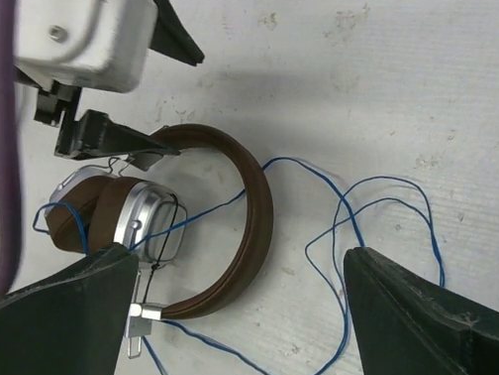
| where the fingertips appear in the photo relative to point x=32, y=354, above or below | above |
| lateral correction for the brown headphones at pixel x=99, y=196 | left |
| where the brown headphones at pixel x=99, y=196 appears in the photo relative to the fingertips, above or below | above |
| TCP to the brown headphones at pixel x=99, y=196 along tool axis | 13.5 cm |
